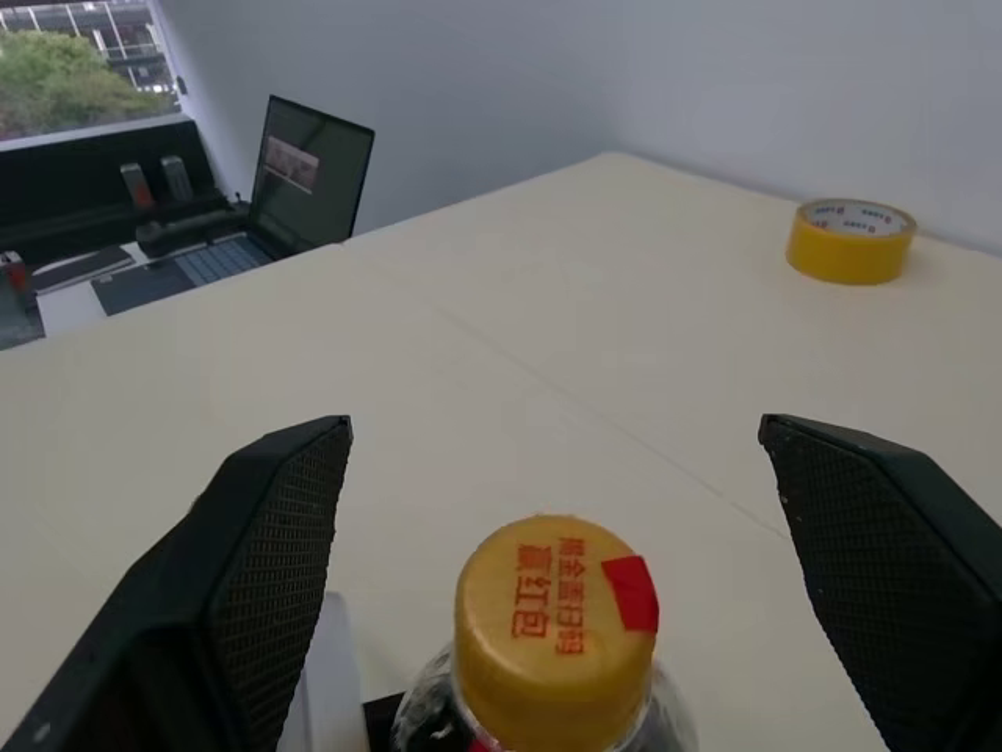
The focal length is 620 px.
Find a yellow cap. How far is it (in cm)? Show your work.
Location: (558, 607)
Opposite edges: (454, 632), (655, 632)
Size in pixels = 655 − 454 = 201 px
True size ≈ 2.9 cm
Distance = focal length × true size / size in pixels = 620 × 2.9 / 201 = 8.9 cm
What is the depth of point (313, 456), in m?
0.09
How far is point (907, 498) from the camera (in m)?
0.07
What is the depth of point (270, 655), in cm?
6.9
